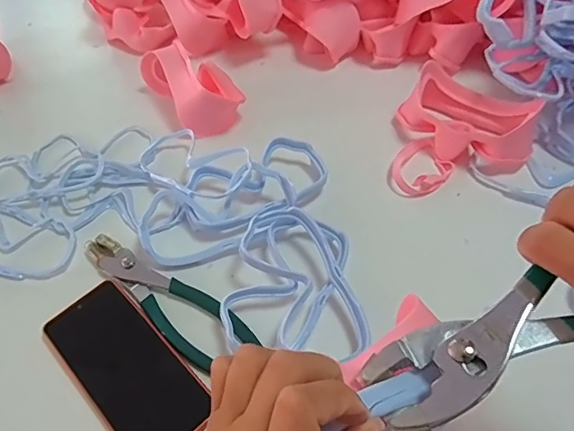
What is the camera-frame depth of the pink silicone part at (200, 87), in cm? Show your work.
Opposite edges: (154, 50), (225, 131)
Actual size across the view: about 12.8 cm
Size in the image = sqrt((225 - 154)^2 + (131 - 50)^2) = 108 px
Focal length: about 490 px
Distance = focal length * actual size / size in the image = 490 * 12.8 / 108 = 58.1 cm
